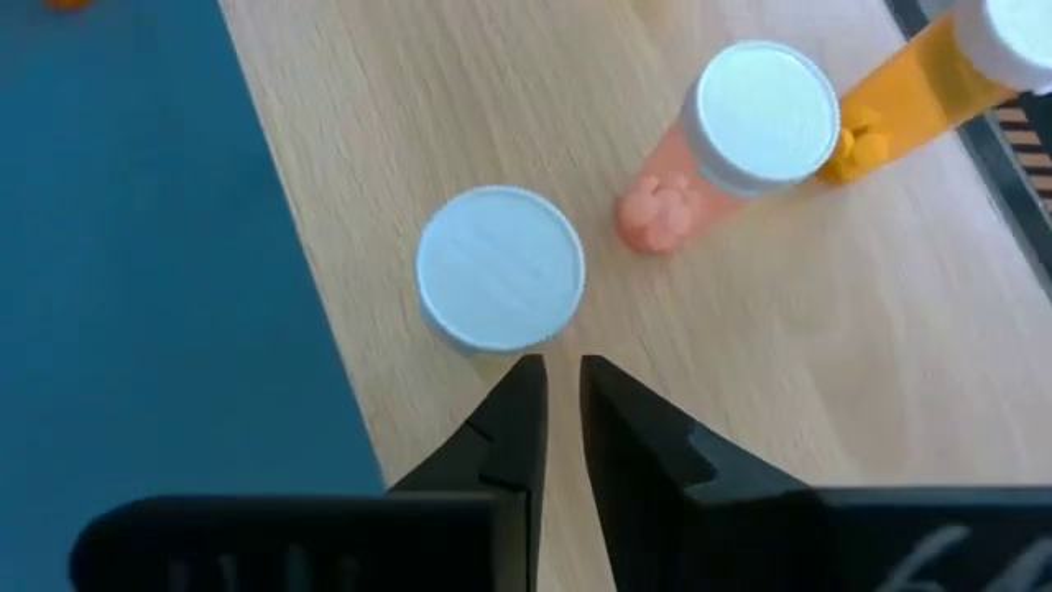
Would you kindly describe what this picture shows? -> A black gripper reaches towards white-lidded containers, some of them see-through and tinted pink or orange, on a light wooden surface beside a blue area.
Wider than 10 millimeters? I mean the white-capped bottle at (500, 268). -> yes
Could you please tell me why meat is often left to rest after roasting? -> Resting helps the meat keep more of its juices when it is cut.
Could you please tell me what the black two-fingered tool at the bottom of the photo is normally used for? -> It is normally used for gripping and picking up objects.
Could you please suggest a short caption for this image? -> Gripper above white-lidded containers
